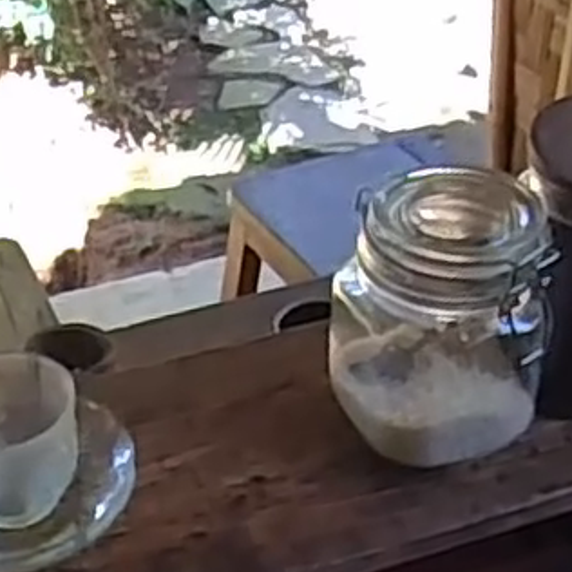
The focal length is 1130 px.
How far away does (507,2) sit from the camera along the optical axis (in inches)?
60.10

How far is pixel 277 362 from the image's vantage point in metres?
0.732

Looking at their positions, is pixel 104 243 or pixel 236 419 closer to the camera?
pixel 236 419

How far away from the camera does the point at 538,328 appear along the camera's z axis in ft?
2.054

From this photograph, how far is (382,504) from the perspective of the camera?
2.102 ft

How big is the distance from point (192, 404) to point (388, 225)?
0.574 feet

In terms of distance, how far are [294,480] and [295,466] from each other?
0.012m

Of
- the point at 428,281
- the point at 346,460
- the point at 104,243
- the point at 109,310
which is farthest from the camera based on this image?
the point at 104,243

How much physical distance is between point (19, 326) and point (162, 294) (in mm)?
1383

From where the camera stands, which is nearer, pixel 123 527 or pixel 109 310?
pixel 123 527

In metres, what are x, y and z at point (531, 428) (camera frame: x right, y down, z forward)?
(0.148, 0.086, 0.693)

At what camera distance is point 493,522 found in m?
0.641

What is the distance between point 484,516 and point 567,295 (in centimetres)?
14.4

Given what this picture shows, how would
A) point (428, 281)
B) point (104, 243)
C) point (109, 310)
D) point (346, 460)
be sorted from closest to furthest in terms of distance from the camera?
point (428, 281) → point (346, 460) → point (109, 310) → point (104, 243)

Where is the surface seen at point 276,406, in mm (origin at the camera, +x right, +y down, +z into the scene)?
(-6, 75, 701)

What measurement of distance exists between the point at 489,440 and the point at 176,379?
197 millimetres

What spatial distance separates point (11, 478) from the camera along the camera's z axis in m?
0.604

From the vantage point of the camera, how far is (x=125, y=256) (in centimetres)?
288.7

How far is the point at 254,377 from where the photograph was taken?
0.720 m

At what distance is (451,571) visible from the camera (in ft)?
2.500

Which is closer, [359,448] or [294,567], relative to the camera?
[294,567]

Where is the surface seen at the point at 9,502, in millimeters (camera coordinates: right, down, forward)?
(-151, 118, 605)

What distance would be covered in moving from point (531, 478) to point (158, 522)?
0.707ft
